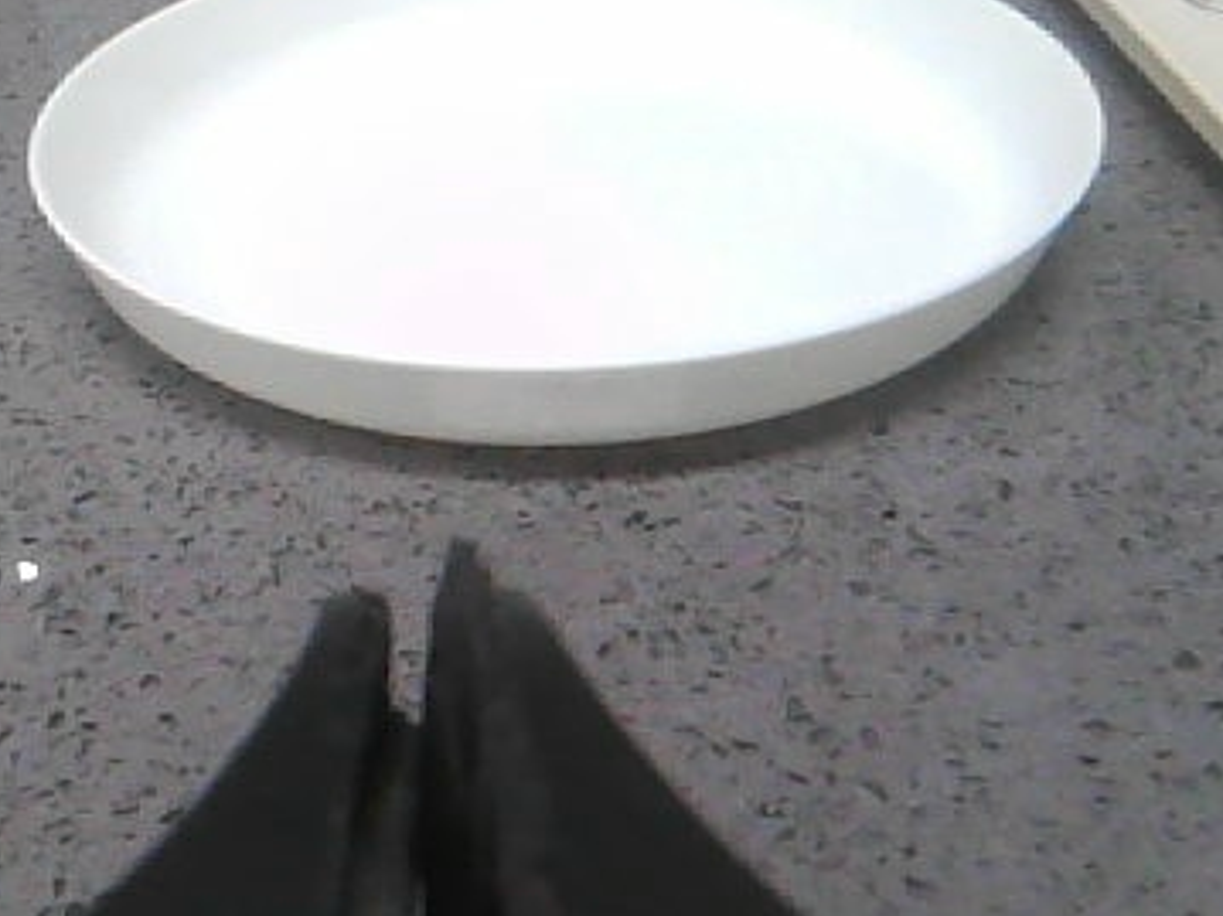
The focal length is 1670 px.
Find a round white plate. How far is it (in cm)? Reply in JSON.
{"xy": [553, 182], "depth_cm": 31.3}
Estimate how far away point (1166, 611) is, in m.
0.202
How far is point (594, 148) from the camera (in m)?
0.325
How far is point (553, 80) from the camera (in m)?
0.354
